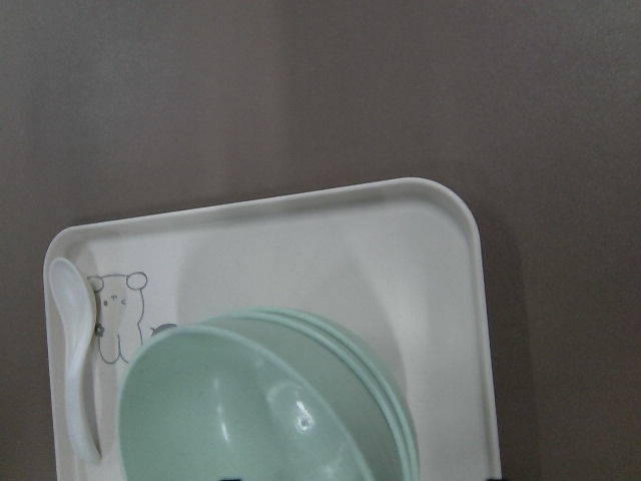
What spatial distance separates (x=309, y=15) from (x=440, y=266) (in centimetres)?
16.0

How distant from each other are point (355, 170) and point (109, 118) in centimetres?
19.2

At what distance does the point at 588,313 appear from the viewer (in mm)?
209

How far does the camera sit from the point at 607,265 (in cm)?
20.5

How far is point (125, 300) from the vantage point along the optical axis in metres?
0.321

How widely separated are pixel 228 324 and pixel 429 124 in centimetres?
14.3

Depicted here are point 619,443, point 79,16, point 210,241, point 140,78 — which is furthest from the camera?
point 79,16

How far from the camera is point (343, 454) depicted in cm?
22.3

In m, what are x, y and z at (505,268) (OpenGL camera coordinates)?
(0.088, -0.014, -0.223)

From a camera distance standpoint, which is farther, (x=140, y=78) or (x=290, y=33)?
(x=140, y=78)

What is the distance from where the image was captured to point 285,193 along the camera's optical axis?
272 millimetres

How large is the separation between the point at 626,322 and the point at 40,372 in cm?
39.1

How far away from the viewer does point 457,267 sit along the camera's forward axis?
231 mm

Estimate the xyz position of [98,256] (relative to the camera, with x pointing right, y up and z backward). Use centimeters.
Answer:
(-15.9, -1.2, -33.1)

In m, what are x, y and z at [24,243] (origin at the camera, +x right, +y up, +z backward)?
(-0.236, -0.003, -0.368)

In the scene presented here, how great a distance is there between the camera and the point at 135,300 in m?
0.317

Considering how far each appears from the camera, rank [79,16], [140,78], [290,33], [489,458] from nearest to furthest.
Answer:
[489,458], [290,33], [140,78], [79,16]

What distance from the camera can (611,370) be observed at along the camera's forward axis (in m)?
0.205

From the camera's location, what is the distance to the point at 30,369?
0.364 meters

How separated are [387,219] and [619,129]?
11.2 cm

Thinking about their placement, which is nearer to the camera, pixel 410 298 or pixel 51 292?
pixel 410 298

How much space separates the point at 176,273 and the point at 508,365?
0.671 feet

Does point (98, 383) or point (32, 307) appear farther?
point (32, 307)
